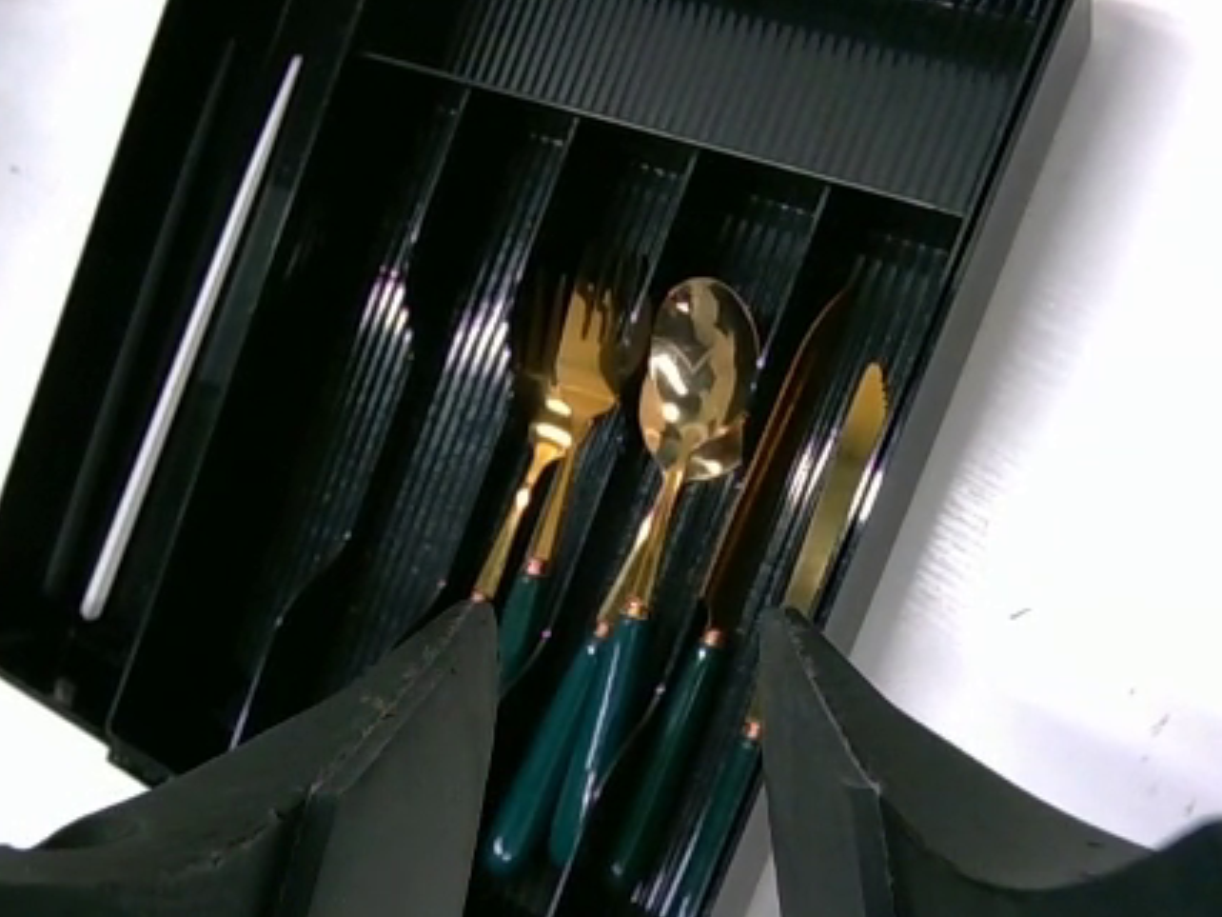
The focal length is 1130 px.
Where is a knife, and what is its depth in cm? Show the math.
Position in the image: (772, 467)
Edges: (620, 882), (835, 298)
Size in the image = √((835 - 620)² + (882 - 298)²) = 622 px
True size ≈ 18.8 cm
Distance from the camera = focal length × true size / size in the image = 1130 × 18.8 / 622 = 34.2 cm
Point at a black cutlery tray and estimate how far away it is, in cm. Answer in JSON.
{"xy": [638, 67], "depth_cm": 37.2}
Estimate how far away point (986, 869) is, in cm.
6.4
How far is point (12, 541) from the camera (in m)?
0.409
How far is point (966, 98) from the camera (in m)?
0.331
